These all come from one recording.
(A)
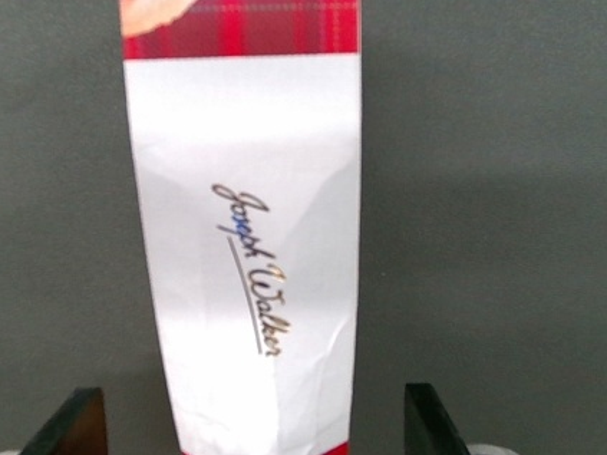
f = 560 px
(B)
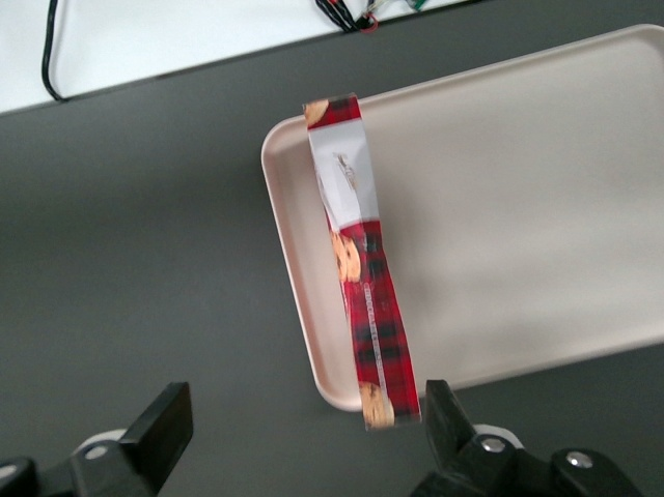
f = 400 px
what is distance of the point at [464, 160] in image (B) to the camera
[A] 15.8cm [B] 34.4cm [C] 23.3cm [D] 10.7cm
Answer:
[B] 34.4cm
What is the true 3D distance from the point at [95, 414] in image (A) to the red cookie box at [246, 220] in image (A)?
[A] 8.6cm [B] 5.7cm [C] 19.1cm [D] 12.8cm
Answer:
[A] 8.6cm
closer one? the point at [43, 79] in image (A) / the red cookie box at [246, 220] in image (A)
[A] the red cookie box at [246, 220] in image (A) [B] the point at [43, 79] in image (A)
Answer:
[A] the red cookie box at [246, 220] in image (A)
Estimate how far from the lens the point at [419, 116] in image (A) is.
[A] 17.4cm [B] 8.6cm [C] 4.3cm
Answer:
[A] 17.4cm
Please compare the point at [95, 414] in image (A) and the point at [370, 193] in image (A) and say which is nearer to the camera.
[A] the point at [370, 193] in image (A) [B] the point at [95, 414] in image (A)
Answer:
[B] the point at [95, 414] in image (A)
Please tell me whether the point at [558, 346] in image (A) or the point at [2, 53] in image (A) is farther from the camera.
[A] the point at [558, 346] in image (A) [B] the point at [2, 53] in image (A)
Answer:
[A] the point at [558, 346] in image (A)
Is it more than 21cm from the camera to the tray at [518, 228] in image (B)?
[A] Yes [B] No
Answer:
[A] Yes
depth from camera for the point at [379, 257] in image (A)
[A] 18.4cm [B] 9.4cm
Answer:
[A] 18.4cm
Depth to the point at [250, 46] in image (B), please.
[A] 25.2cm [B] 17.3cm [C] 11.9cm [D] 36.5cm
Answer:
[D] 36.5cm
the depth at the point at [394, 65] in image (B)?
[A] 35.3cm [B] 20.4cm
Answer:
[A] 35.3cm
